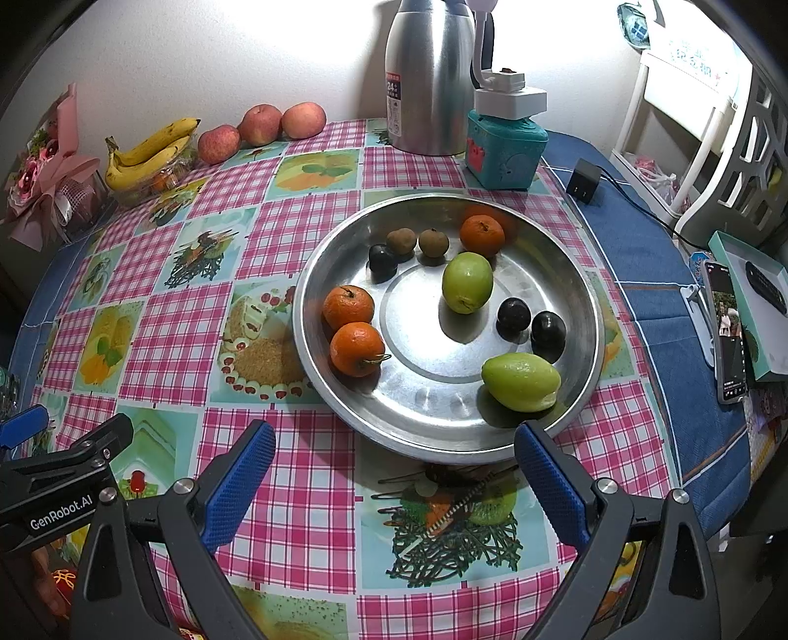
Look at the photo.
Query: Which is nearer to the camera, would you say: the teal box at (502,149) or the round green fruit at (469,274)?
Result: The nearer to the camera, of the teal box at (502,149) and the round green fruit at (469,274), is the round green fruit.
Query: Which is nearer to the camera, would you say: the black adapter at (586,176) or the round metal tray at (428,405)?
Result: The nearer to the camera, of the black adapter at (586,176) and the round metal tray at (428,405), is the round metal tray.
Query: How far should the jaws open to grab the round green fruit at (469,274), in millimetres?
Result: The round green fruit at (469,274) is roughly 37 mm across.
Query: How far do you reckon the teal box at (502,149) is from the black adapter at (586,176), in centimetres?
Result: From the teal box at (502,149) to the black adapter at (586,176) it is 13.1 cm.
